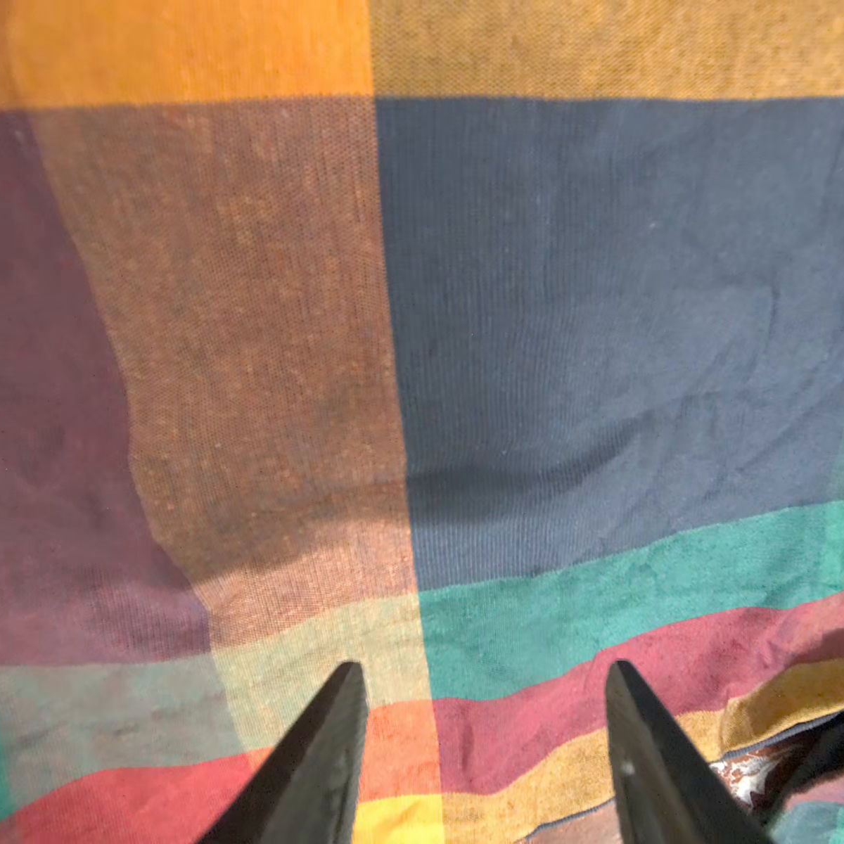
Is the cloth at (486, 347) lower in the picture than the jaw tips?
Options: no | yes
no
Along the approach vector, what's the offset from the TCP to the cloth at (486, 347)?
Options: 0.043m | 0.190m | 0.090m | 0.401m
0.043m
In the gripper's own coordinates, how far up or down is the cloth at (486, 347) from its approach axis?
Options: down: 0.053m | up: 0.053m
up: 0.053m
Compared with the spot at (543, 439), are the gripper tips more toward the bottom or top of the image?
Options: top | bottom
bottom
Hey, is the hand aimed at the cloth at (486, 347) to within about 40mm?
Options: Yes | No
No
